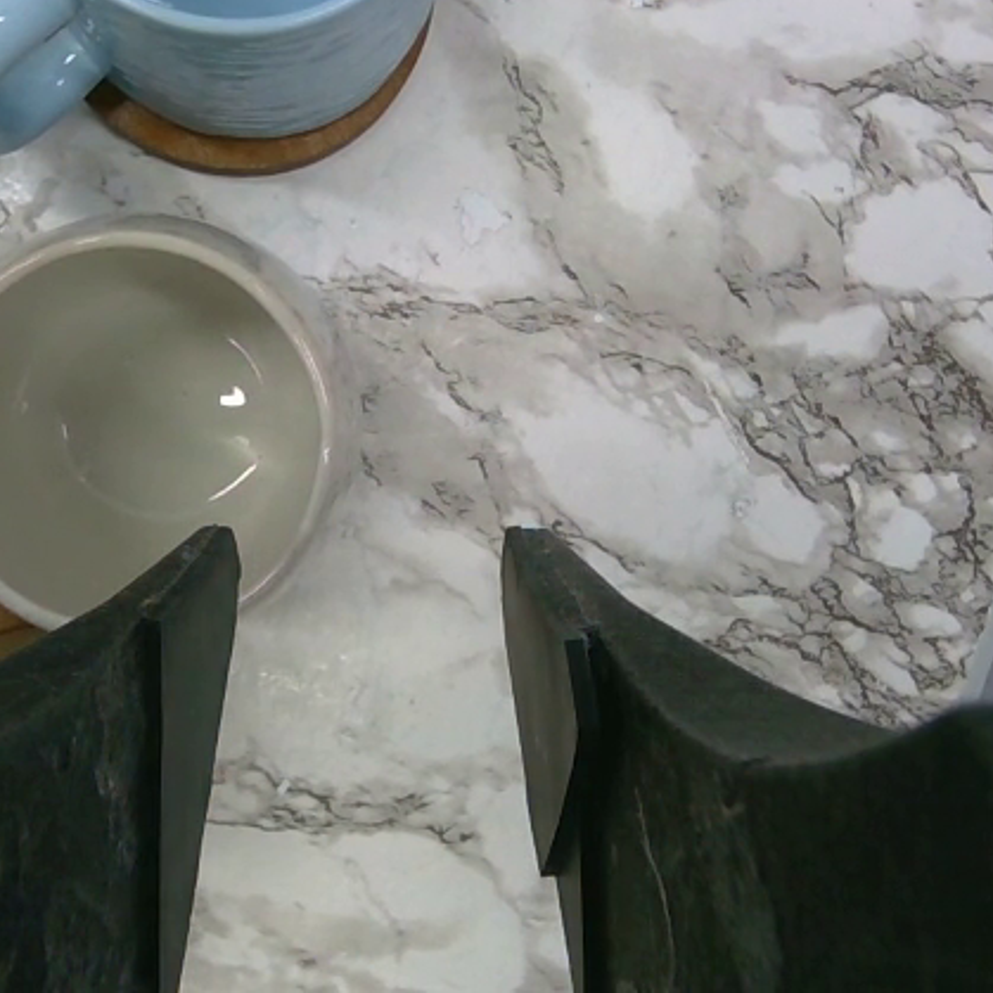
the brown coaster at (141, 126) left/right of gripper: left
required lateral move for the cream mug at (131, 389): left
the brown coaster at (141, 126) forward distance from tips along the tool axis (metres): 0.14
the cream mug at (131, 389) offset from the gripper tips along pointing direction (metres): 0.09
